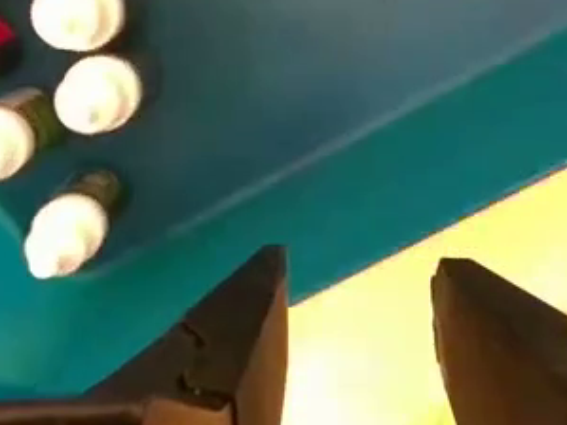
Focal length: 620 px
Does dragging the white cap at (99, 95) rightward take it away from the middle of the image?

no

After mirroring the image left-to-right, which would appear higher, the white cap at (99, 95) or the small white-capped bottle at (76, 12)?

the small white-capped bottle

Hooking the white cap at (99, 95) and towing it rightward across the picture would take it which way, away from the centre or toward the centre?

toward the centre

